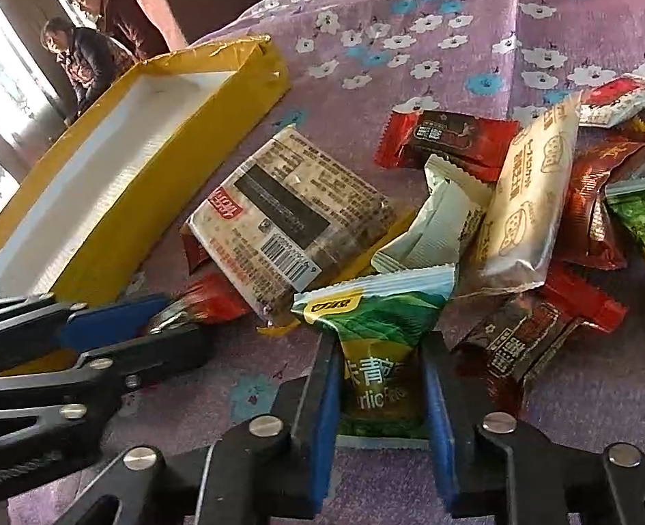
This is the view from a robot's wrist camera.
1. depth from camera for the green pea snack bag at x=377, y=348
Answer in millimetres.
114 millimetres
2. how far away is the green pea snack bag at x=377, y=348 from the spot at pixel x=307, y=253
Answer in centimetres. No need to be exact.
6 centimetres
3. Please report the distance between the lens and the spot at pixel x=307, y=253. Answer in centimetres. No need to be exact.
16 centimetres
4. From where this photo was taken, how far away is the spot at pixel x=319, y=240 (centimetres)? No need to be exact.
16 centimetres
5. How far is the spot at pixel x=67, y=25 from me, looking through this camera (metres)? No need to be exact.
1.88 metres
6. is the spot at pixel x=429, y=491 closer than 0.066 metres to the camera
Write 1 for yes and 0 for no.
0
